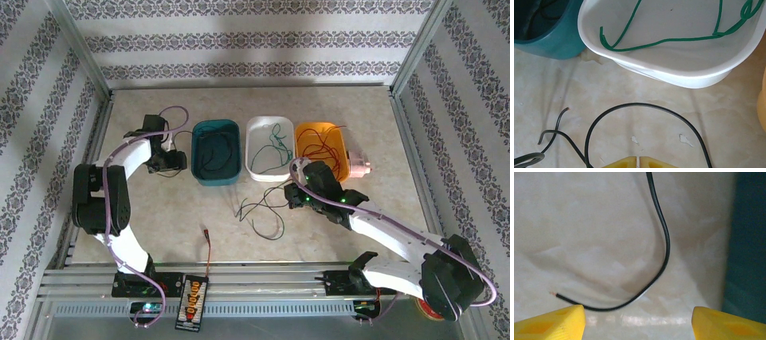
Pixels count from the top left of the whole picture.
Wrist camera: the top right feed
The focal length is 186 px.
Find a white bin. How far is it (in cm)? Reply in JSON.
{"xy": [688, 77], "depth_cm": 13.2}
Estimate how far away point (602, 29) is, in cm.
19.6
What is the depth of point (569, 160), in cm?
21.5
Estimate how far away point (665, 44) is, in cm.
21.5
